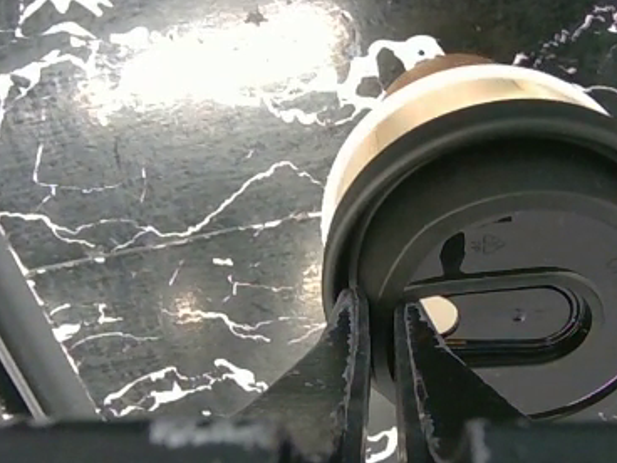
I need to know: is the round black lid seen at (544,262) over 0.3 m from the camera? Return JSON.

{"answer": false}

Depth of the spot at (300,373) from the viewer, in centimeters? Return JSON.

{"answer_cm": 9.8}

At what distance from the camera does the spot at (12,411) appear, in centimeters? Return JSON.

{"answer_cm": 35.1}

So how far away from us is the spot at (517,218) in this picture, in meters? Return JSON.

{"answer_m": 0.132}

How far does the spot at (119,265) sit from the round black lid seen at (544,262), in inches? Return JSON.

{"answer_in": 8.5}

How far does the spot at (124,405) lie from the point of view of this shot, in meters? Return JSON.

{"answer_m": 0.340}

